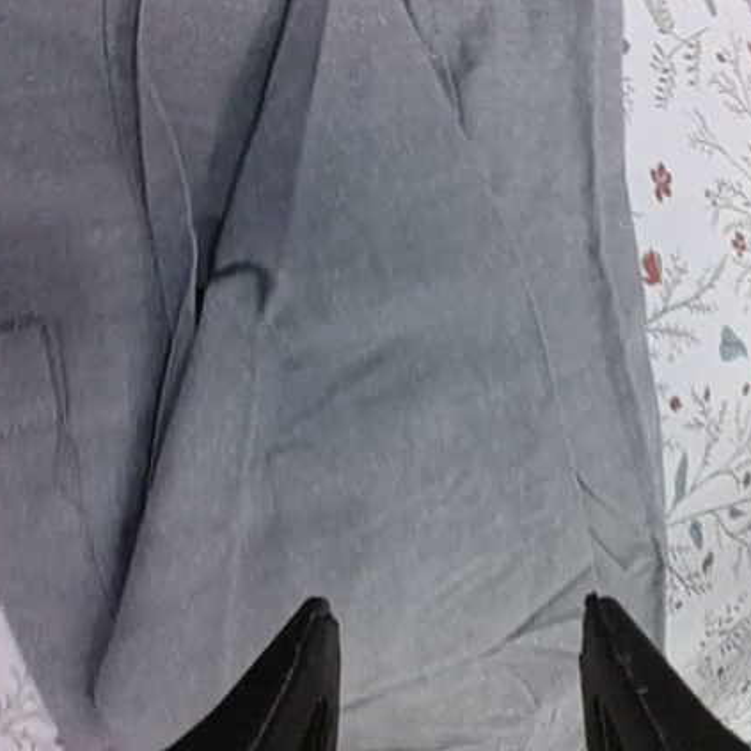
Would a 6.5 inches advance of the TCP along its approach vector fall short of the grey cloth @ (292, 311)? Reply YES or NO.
NO.
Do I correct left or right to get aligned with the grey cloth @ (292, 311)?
Left.
